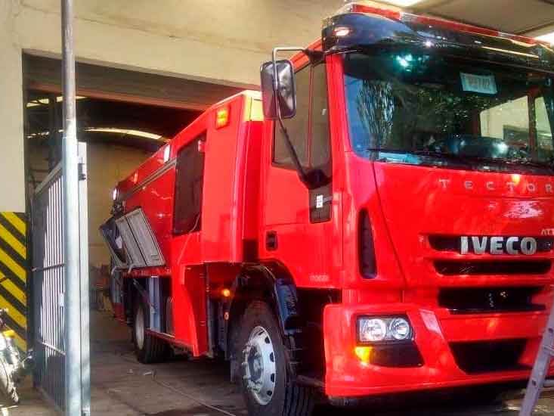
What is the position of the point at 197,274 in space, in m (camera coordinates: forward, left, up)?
(6.91, 0.81, -0.68)

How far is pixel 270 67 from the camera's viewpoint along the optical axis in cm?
464

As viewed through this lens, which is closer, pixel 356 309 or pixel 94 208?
pixel 356 309

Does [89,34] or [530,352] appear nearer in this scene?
[530,352]

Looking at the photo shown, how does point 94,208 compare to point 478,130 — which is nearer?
point 478,130

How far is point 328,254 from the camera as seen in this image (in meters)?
4.50

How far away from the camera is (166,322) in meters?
8.30

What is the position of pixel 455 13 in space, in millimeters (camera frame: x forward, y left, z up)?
(12325, -3279, 3564)

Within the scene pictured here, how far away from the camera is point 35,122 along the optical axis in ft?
53.1

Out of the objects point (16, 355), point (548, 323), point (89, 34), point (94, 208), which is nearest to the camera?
point (548, 323)

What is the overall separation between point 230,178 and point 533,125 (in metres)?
2.50

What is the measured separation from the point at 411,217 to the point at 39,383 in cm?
499

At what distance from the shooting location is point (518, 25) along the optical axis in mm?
12658

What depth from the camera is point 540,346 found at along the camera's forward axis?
3.79m

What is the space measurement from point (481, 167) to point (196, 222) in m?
3.14

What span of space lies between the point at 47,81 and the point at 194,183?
5.29m

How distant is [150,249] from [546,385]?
585 centimetres

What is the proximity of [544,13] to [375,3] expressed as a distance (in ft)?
10.2

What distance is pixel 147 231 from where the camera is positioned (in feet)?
29.2

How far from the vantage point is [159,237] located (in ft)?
27.4

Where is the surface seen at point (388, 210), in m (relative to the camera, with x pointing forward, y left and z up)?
(4.33, -0.72, -0.02)

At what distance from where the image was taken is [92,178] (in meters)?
22.0

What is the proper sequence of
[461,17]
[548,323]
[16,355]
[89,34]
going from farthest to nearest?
[461,17] → [89,34] → [16,355] → [548,323]
